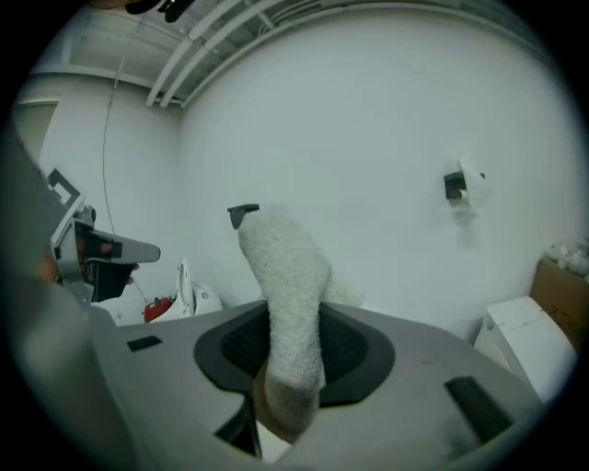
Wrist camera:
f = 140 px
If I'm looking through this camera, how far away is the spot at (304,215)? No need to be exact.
approximately 73 cm

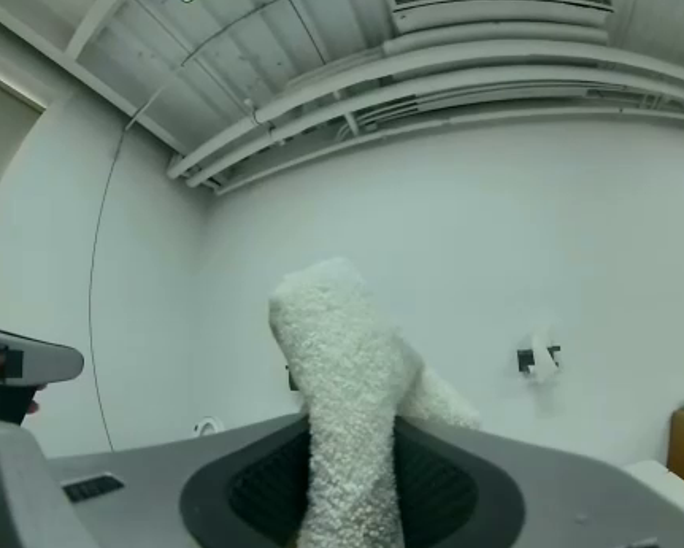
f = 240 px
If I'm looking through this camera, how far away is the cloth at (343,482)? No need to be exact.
approximately 7 cm

